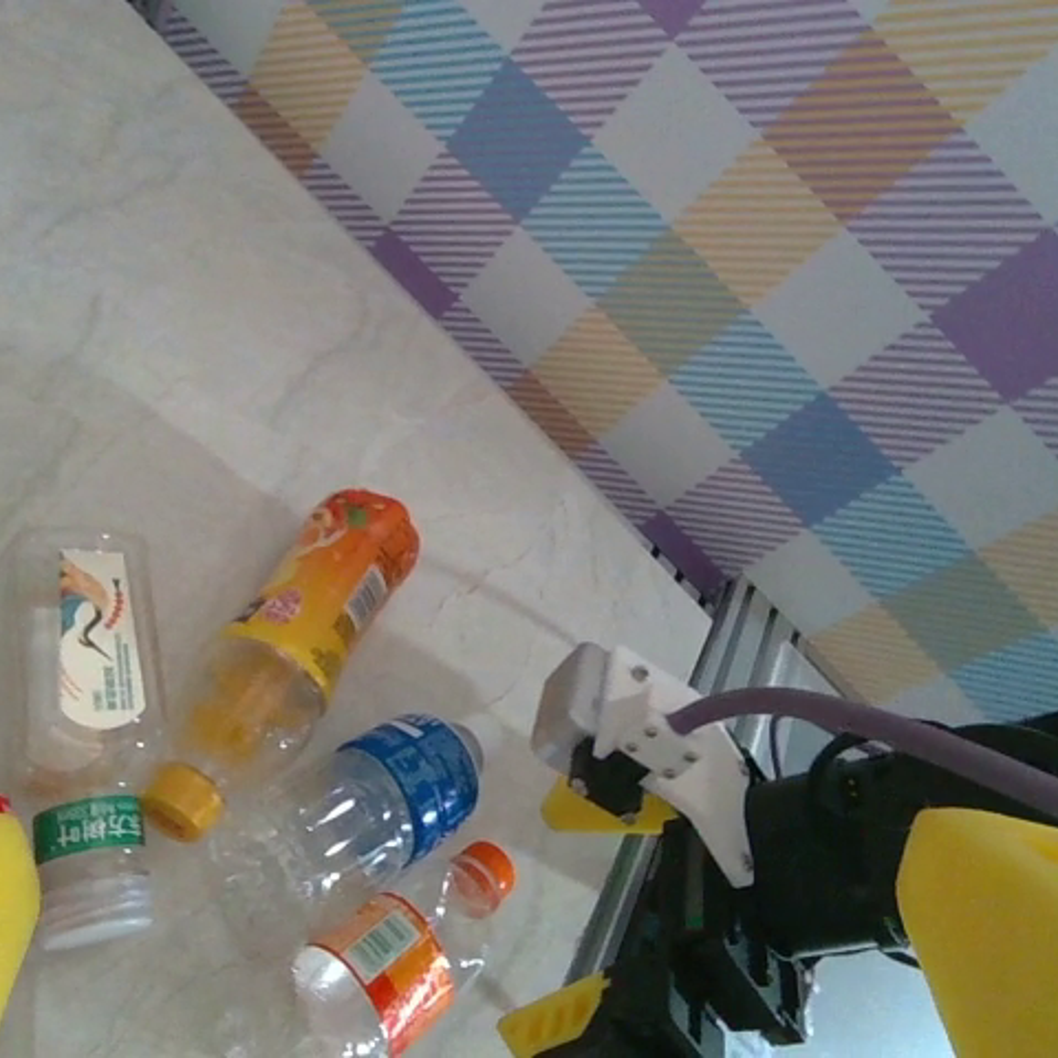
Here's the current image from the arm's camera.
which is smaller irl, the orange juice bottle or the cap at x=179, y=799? The cap
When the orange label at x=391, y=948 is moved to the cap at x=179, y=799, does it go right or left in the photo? Left
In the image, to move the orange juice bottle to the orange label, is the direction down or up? Down
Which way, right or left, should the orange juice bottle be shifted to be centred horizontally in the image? Right
